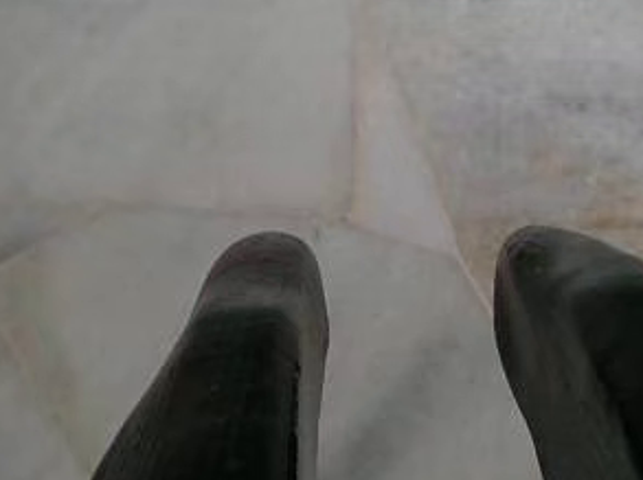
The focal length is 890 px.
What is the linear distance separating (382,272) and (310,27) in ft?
0.657

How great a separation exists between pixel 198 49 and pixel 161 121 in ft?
0.211

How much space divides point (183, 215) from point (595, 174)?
31.9 centimetres

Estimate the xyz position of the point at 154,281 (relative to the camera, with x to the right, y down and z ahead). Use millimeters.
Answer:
(-128, 31, 679)

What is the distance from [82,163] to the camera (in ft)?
2.255

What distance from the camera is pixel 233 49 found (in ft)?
2.259

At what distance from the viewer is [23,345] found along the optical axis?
679 mm

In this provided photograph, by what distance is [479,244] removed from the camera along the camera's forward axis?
673mm

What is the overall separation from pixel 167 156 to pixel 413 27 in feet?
0.712

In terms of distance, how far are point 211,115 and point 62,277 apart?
0.170 m

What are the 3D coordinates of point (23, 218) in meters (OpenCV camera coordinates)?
(-0.233, -0.017, 0.686)

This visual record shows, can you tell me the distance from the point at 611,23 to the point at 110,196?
413mm

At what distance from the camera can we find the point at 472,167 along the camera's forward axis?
677mm

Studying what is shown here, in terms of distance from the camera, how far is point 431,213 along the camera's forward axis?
675 millimetres

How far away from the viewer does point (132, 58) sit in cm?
69.1

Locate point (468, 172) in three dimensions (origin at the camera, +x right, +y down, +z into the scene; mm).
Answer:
(112, -53, 677)

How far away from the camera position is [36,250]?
684mm

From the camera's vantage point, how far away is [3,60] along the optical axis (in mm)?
694
